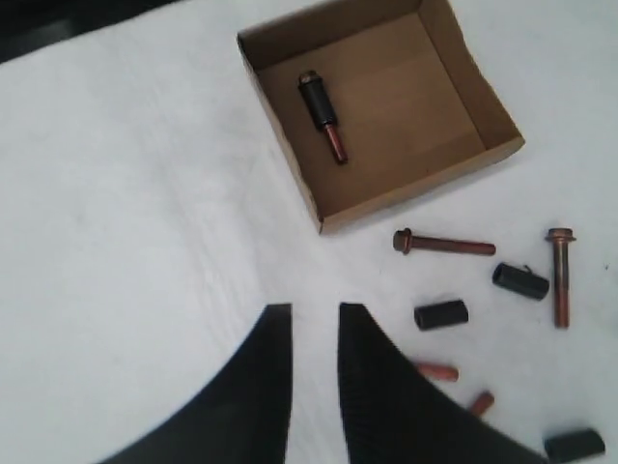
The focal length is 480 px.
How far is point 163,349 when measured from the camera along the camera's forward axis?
34.1 centimetres

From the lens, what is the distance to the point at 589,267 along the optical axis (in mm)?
359

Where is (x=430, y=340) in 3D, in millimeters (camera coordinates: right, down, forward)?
(87, 94, 347)

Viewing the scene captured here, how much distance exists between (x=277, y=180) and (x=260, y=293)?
0.09 metres

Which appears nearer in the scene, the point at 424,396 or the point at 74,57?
the point at 424,396

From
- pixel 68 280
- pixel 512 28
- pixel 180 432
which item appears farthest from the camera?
pixel 512 28

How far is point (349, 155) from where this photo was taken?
369mm

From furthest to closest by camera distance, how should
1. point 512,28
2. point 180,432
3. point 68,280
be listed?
point 512,28
point 68,280
point 180,432

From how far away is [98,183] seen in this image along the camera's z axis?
0.36 metres

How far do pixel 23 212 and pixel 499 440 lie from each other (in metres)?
0.38

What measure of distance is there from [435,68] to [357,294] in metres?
0.19

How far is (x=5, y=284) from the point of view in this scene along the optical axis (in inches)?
13.62

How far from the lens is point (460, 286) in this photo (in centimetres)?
35.4

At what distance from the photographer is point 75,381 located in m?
0.34

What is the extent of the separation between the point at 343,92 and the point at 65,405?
0.996ft

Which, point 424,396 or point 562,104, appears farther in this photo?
point 562,104

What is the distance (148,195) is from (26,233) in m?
0.09

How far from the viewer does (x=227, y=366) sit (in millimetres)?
86

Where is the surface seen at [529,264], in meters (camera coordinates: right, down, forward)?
(0.164, 0.040, 0.358)

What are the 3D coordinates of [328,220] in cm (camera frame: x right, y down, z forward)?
(1.2, 0.6, 30.9)

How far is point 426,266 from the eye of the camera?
35.6 centimetres

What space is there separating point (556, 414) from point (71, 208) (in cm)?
38.0
